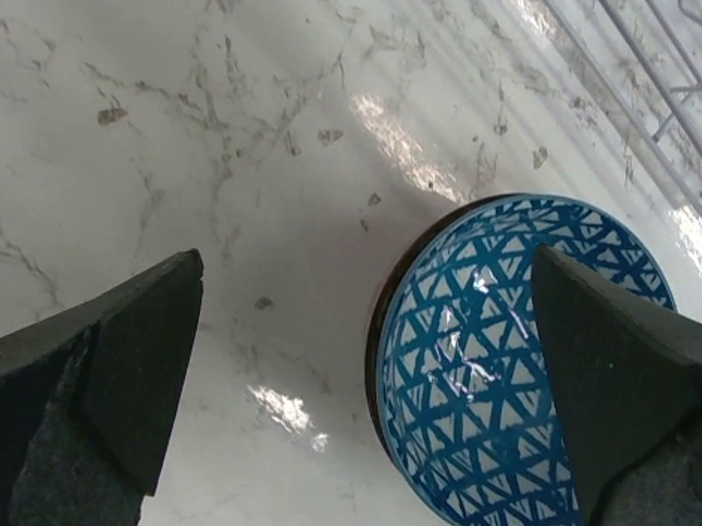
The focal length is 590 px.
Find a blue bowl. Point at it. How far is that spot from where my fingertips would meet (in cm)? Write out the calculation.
Where the fingertips would meet: pixel (365, 263), depth ≈ 14.9 cm
Blue bowl: pixel (457, 381), depth ≈ 24.0 cm
Ahead = object depth - fingertip depth = 24.0 - 14.9 = 9.1 cm
Right of the fingertips ≈ 3.7 cm
Down from the fingertips ≈ 6.0 cm
Straight-line distance = √(ahead² + right² + down²) = √(9.1² + 3.7² + 6.0²) = 11.5 cm
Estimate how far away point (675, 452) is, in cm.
7.8
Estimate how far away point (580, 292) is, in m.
0.113
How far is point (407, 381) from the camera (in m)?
0.225
